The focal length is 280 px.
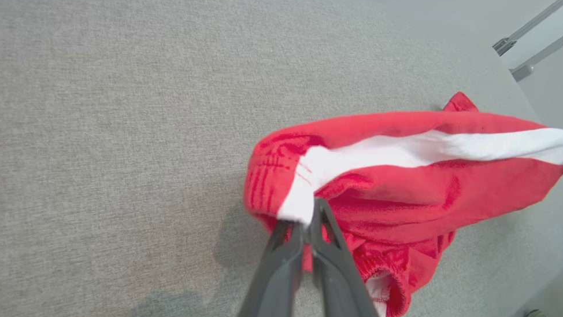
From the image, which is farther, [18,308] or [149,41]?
[149,41]

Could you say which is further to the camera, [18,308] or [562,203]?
[562,203]

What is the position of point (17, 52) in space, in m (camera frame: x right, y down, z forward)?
(-0.176, -0.070, 0.202)

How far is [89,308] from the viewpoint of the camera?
0.163m

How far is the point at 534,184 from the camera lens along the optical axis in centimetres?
21.4

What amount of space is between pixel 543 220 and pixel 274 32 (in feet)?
1.521

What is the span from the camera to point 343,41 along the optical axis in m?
0.344

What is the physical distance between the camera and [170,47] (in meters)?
0.247

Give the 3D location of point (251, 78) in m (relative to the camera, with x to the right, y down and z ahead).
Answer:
(-0.026, -0.071, 0.263)

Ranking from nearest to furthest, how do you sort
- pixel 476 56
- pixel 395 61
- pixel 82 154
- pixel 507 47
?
pixel 82 154
pixel 395 61
pixel 476 56
pixel 507 47

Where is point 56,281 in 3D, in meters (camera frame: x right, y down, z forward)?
(-0.123, 0.067, 0.163)

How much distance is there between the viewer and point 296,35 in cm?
31.5

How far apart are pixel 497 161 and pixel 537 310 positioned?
988 millimetres

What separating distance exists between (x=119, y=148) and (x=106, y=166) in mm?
14

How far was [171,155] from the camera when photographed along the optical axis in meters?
0.210

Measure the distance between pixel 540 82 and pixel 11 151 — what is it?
1.456m

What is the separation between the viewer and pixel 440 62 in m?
0.432

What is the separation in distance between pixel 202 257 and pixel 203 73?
14.7cm

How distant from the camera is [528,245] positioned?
1.132 feet

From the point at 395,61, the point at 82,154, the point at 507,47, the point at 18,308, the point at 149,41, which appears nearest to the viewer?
the point at 18,308

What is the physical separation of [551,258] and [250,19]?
509mm

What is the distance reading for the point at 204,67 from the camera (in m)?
0.250
